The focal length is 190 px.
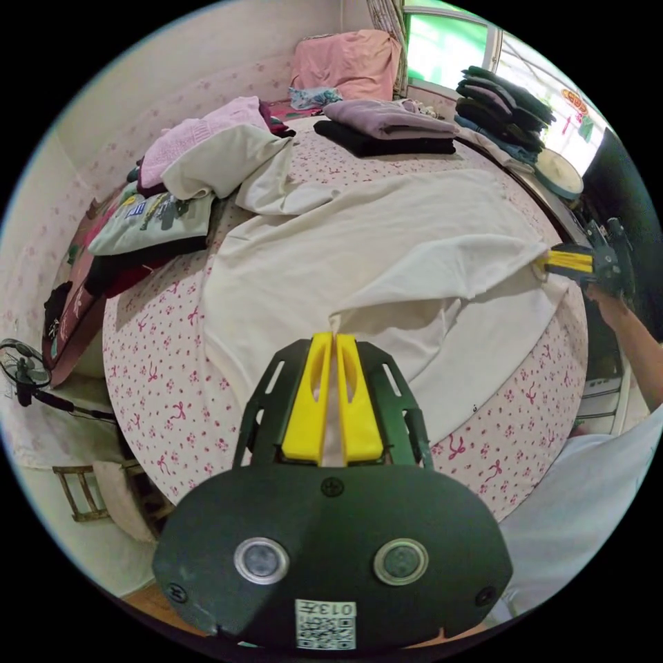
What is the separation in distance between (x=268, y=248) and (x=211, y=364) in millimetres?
168

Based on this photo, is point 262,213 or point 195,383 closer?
point 195,383

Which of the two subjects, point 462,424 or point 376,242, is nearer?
point 462,424

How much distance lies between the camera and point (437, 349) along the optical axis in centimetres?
19.2

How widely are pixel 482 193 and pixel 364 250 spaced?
37.0 centimetres

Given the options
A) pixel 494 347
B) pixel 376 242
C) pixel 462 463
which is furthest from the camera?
pixel 376 242

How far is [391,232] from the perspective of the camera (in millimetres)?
253

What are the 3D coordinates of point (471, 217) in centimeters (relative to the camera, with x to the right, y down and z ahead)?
(25.1, -21.3, 26.2)

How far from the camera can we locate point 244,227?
0.803ft

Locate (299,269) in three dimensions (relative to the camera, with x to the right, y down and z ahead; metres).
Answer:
(-0.043, -0.083, 0.235)

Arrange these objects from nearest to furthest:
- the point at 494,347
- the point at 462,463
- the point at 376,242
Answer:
the point at 462,463 < the point at 494,347 < the point at 376,242

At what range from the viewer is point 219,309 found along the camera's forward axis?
214 mm

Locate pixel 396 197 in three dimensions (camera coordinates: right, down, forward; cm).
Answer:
(11.0, -23.9, 27.9)

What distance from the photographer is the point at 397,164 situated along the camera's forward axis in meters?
0.320

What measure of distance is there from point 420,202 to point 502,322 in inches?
9.54

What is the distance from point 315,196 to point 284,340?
22.1cm

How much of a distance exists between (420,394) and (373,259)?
0.567ft

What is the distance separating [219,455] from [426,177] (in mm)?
594

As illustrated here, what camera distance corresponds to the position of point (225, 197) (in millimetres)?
291

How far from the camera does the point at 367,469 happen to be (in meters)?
0.049

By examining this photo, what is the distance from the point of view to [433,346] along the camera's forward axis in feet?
0.633

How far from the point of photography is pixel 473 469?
0.528 ft

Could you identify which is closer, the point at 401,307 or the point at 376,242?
the point at 401,307
